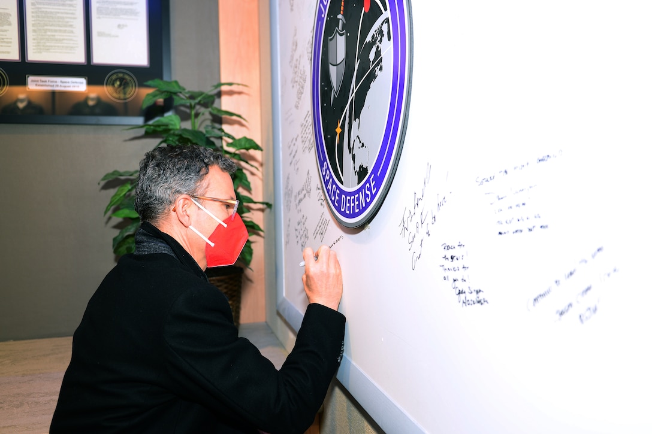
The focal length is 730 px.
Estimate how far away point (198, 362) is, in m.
1.064
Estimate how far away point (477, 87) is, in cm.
89.1
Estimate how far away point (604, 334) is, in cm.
75.5
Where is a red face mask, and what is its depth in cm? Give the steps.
Location: (223, 240)
Edges: (222, 266), (236, 214)
Size in pixels = √((236 − 222)² + (266 − 214)²) = 54 px
Physical size ≈ 9.7 cm
Depth = focal length × physical size / size in pixels = 730 × 9.7 / 54 = 131.1 cm
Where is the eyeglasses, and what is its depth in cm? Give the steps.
Location: (222, 201)
Edges: (190, 196), (237, 208)
Size in pixels = √((237 − 190)² + (208 − 196)²) = 49 px
Physical size ≈ 8.7 cm
Depth = focal length × physical size / size in pixels = 730 × 8.7 / 49 = 129.6 cm
